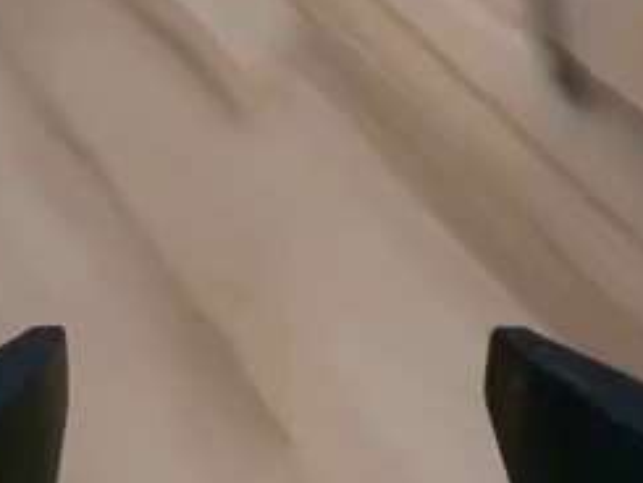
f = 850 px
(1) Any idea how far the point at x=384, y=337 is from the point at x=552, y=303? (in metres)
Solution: 0.069 metres.
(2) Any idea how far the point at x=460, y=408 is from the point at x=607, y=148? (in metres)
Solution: 0.122 metres.
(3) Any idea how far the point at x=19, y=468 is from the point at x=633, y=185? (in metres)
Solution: 0.316 metres.
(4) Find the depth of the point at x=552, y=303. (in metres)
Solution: 0.352 metres.
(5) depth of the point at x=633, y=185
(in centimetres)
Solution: 35.6 centimetres.
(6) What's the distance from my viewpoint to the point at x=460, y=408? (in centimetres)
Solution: 35.1 centimetres.
